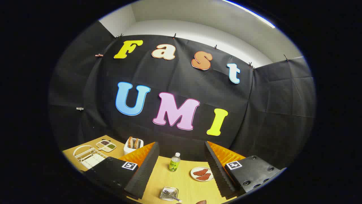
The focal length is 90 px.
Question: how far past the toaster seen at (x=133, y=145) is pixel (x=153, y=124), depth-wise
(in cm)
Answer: 21.2 cm

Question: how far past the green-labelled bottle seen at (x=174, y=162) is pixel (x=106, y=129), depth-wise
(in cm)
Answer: 20.0 cm

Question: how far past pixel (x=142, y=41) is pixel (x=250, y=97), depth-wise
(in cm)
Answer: 20.7 cm

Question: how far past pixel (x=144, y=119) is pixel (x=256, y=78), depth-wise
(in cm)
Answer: 12.8 cm

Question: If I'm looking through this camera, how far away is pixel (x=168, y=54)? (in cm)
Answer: 72.4 cm

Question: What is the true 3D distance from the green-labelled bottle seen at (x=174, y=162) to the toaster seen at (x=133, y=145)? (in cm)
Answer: 30.0 cm

